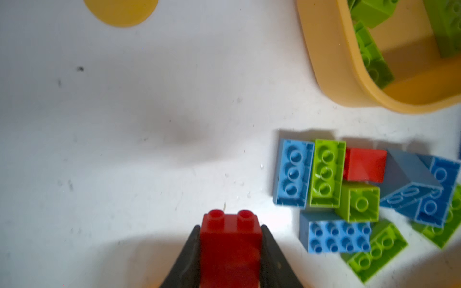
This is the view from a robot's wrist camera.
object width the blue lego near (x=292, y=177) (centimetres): 3.6
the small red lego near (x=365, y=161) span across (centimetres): 4.2
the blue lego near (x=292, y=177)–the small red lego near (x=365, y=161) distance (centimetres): 7.5
